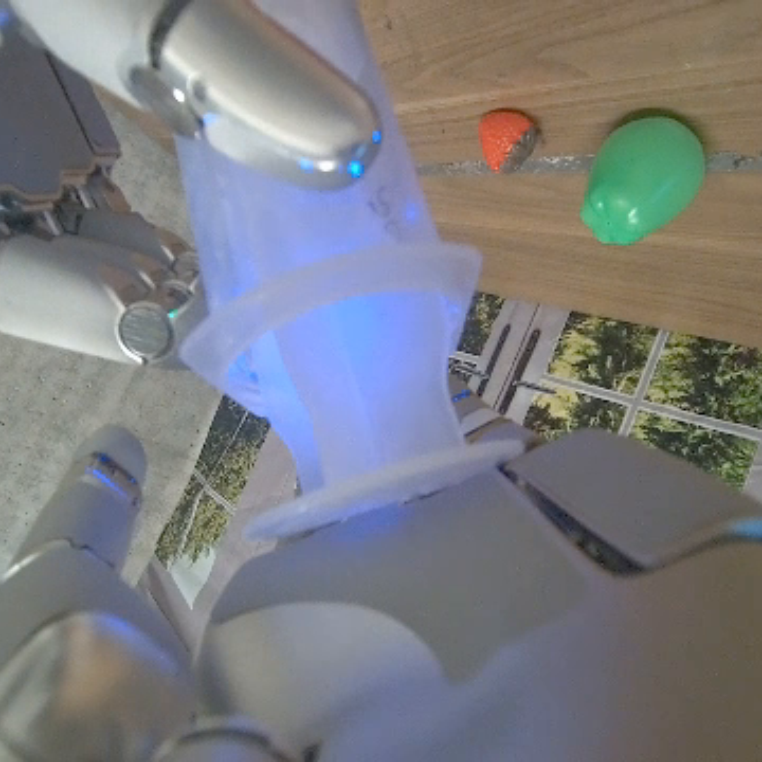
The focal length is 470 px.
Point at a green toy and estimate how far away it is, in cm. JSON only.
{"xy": [648, 168], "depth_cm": 30.7}
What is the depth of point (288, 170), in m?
0.083
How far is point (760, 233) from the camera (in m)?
0.365
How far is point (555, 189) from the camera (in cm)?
44.1
